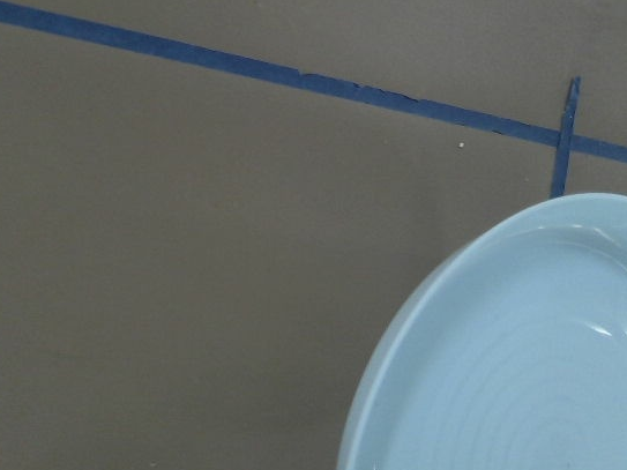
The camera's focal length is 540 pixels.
Please report the distance between the lens and point (404,86). Report lengths in cm. Format: JSON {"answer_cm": 29.9}
Please give distance of point (409,36) from point (19,162). Report lengths in cm. Format: JSON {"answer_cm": 20.9}
How much distance lies between point (185,245) and point (404,86), point to point (cm)? Format: JSON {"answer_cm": 14.6}
I'm trying to figure out if point (58,296) or point (409,36) is closer to the camera. Which? Format: JSON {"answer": "point (58,296)"}
i need the depth for point (208,29)
Report lengths in cm. Format: JSON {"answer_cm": 26.9}
Say the depth of point (228,304). Report lengths in cm. Format: JSON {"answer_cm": 27.2}
Estimate the true distance between point (228,304) and point (58,296). Report lengths in cm. Format: JSON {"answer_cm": 7.9}
How far from the camera would you say point (185,245) is (cm)? Format: JSON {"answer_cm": 26.6}
